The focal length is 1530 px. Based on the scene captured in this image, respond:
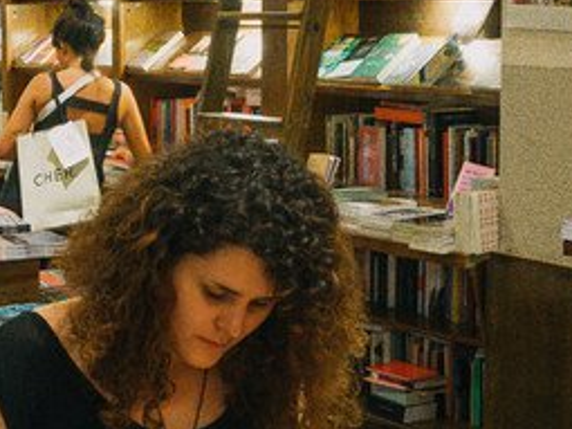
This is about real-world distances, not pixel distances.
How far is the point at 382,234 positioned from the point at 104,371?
2740 millimetres

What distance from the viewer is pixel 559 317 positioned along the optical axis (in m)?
4.15

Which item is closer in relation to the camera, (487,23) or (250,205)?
(250,205)

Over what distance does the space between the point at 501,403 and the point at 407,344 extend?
33.4 inches

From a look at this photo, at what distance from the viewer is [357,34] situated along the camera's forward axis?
215 inches

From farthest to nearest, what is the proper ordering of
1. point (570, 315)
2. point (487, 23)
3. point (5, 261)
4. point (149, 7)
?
1. point (149, 7)
2. point (487, 23)
3. point (570, 315)
4. point (5, 261)

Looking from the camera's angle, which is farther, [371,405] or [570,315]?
[371,405]

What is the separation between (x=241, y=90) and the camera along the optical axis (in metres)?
5.97

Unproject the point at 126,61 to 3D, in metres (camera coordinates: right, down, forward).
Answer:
(-0.65, -0.62, 6.33)

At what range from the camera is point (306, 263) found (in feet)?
6.26

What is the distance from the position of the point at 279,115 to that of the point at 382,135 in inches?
14.9

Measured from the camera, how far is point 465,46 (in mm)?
4826

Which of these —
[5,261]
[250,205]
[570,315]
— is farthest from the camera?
[570,315]

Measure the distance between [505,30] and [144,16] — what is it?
241 cm

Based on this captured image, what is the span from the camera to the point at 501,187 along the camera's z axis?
4340 millimetres

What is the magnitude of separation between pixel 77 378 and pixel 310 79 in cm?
276

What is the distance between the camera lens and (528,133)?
421 cm

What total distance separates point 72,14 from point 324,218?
11.6ft

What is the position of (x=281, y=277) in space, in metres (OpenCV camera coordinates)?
(-0.01, 0.08, 1.89)

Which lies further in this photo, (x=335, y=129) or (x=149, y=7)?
(x=149, y=7)

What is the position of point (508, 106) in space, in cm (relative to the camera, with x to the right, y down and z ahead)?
(62, -30, 427)

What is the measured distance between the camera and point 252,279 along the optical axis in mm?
1879

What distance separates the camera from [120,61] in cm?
632
